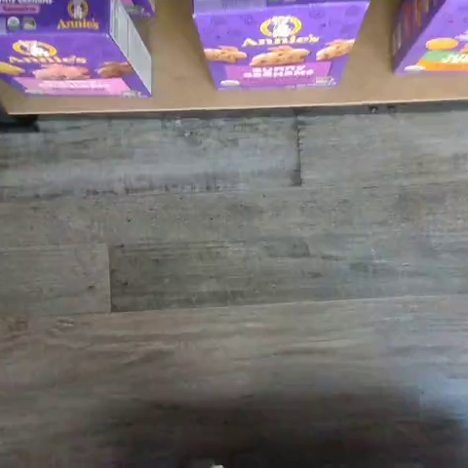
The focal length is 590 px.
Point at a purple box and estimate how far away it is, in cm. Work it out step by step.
Pixel: (259, 43)
Edge pixels: (203, 44), (353, 44)
Apparent span = 353 - 203 = 150 px
Actual span ≈ 13.6 cm
Distance from the camera = focal length * actual span / apparent span = 590 * 13.6 / 150 = 53.5 cm
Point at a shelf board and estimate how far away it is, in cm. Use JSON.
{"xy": [184, 87], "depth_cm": 66.1}
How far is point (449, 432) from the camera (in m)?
0.709
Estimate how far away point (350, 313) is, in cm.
71.5
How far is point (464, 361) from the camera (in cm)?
71.2
